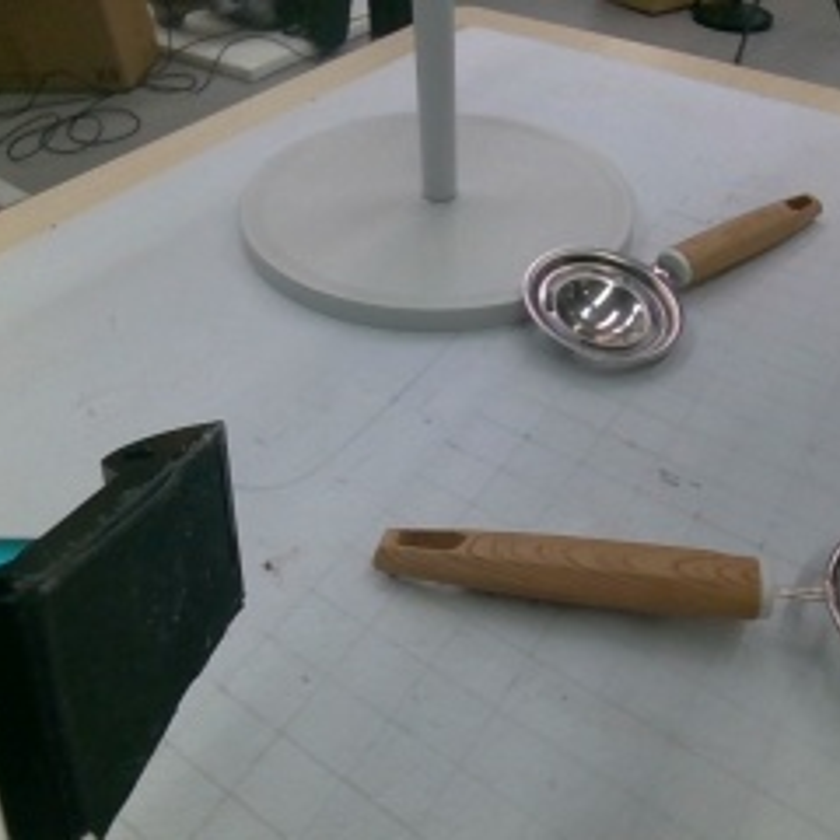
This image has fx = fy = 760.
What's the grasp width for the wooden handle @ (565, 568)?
Measured across, the wooden handle @ (565, 568) comes to 21 millimeters.
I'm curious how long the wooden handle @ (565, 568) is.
The estimate for the length of the wooden handle @ (565, 568) is 119 millimeters.
